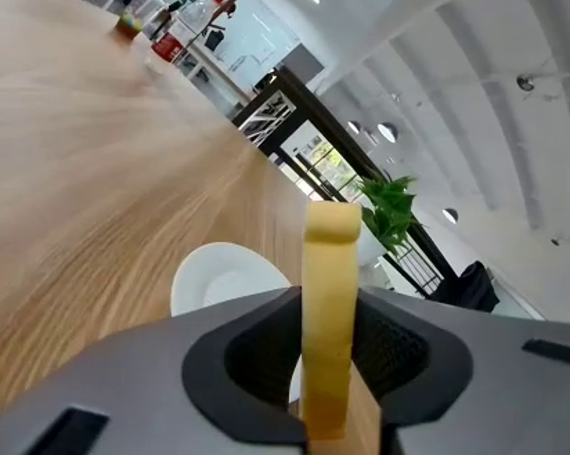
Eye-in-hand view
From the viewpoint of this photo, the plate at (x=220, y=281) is 8.0 in away.
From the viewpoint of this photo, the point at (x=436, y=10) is 59.3 in away.
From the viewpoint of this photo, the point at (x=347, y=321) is 3.5 in away.
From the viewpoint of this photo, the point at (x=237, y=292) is 8.3 in away.
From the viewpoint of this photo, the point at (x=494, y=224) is 171.8 in away.
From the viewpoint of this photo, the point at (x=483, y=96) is 83.1 in away.
